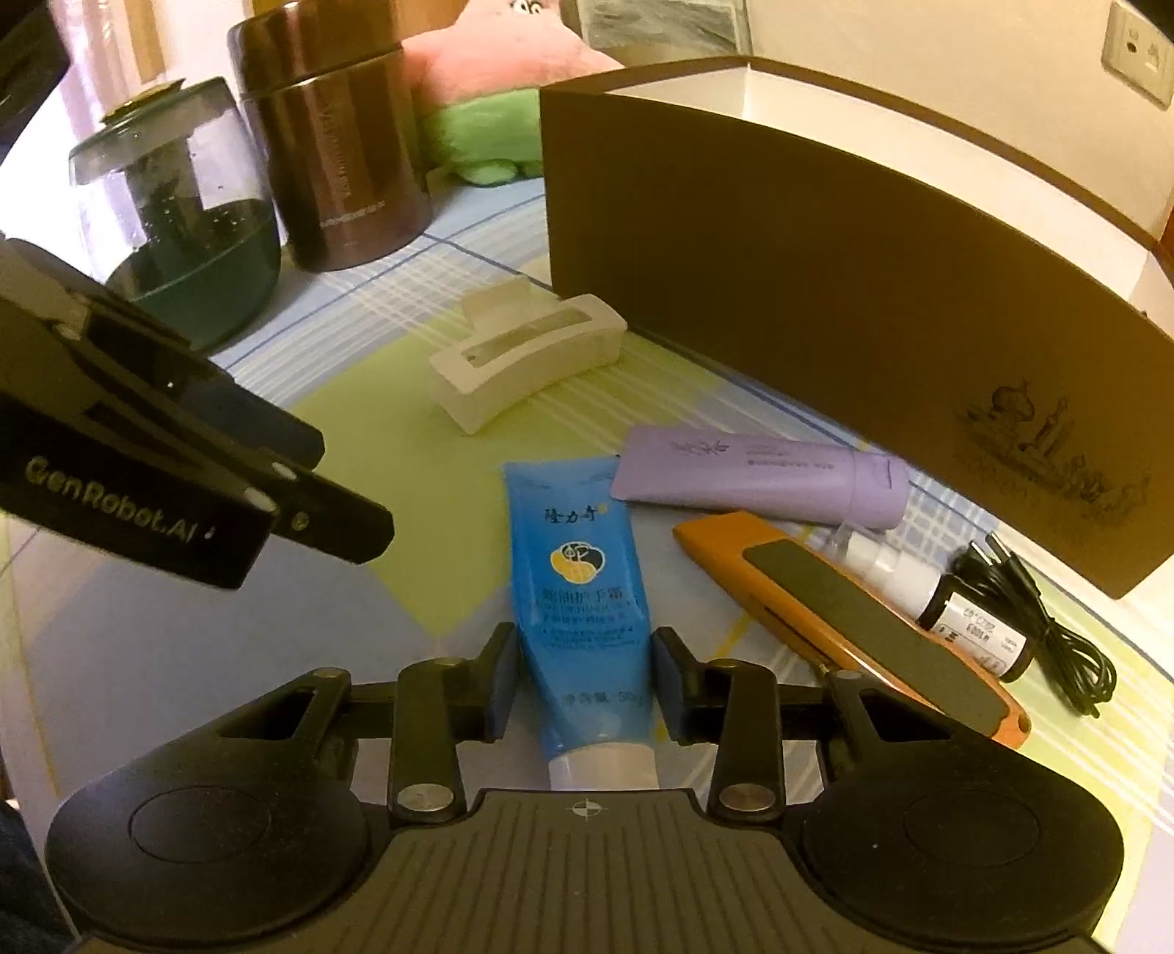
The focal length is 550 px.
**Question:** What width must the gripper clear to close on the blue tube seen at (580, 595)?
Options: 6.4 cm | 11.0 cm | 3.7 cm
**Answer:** 3.7 cm

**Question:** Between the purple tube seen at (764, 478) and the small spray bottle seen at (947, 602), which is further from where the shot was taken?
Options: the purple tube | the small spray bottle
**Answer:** the purple tube

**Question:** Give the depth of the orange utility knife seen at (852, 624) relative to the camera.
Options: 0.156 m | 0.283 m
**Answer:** 0.156 m

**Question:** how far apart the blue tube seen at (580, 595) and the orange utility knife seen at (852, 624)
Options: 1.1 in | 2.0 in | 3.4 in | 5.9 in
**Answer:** 3.4 in

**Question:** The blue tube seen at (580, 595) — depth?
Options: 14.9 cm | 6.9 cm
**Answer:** 14.9 cm

